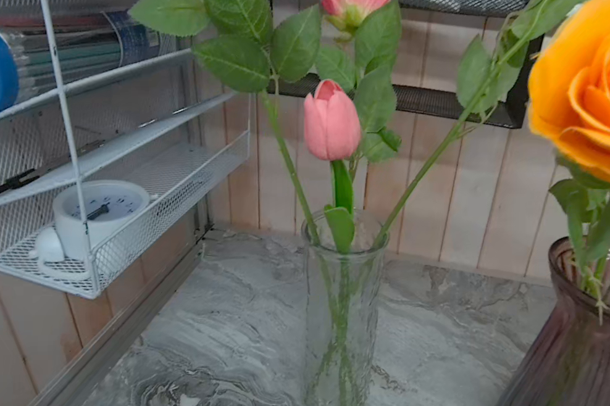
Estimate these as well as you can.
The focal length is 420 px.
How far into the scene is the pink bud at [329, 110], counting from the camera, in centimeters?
24.8 cm

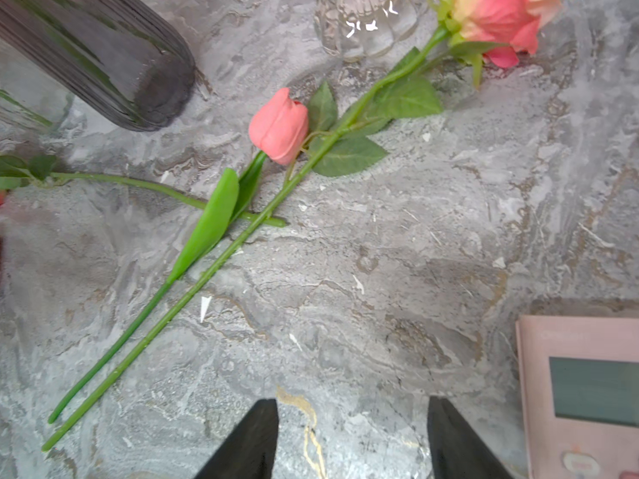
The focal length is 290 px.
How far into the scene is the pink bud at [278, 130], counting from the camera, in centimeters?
19.5 cm

